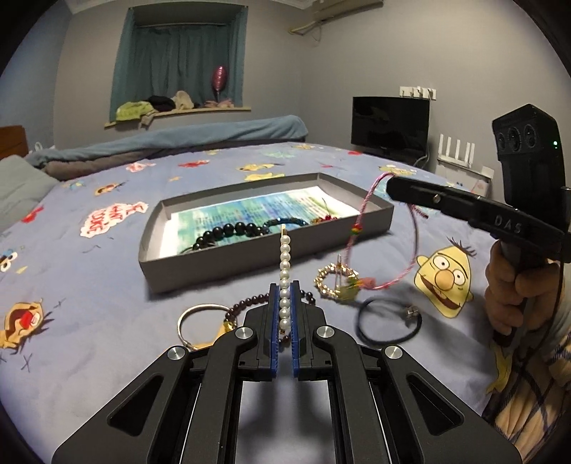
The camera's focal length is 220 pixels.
**Depth reading at point (210, 218)?**
~12.3 inches

**Can you tell me which is farther away, point (112, 191) or point (268, 93)?**
point (268, 93)

**Tell me: point (385, 168) or point (285, 145), which is nearer the camera?**
point (385, 168)

**Which has more distance from the camera: point (284, 187) or point (286, 62)?**
point (286, 62)

**How far is it from point (112, 191) over to point (268, 93)?**
~90.7 inches

**How far does point (385, 168) sit from point (284, 187)?**
~18.2 inches

